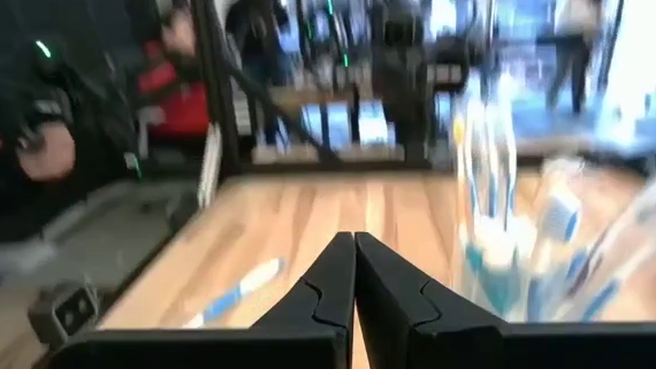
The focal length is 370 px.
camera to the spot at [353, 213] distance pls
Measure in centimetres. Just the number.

57.9

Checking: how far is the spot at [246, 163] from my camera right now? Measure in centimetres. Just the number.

76.0

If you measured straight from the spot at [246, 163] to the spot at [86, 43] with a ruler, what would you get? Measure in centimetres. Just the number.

283.5

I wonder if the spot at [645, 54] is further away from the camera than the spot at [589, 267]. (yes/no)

Yes

